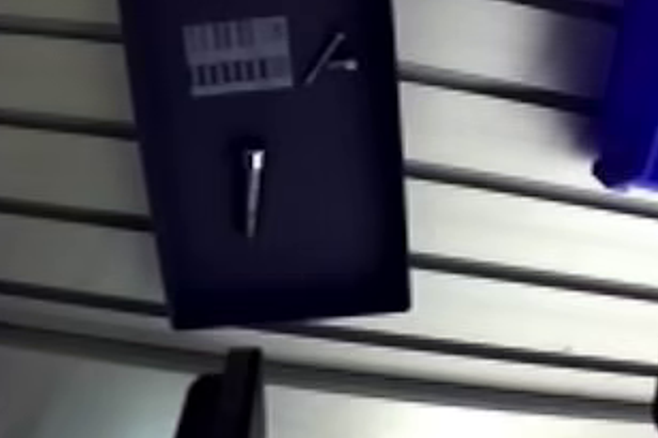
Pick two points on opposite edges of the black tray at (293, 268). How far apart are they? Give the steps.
Physical size: about 12.8 cm
Edge pixels: (136, 126), (398, 99)
Size in pixels = sqrt((398 - 136)^2 + (126 - 99)^2) = 263 px
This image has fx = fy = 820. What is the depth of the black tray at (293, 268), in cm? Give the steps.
Distance = focal length * physical size / size in pixels = 820 * 12.8 / 263 = 39.9 cm
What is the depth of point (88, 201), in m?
0.428
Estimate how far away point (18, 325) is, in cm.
45.8
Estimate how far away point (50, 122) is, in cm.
41.7
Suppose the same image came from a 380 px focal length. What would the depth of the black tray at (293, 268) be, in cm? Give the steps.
Distance = focal length * physical size / size in pixels = 380 * 12.8 / 263 = 18.5 cm
